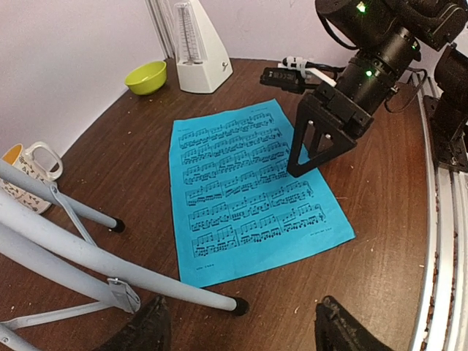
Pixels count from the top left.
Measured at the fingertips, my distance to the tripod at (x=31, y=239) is 10.3cm.
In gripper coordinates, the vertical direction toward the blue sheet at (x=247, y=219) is down.
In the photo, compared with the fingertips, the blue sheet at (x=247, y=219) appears higher.
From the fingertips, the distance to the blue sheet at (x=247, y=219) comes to 21.3cm.
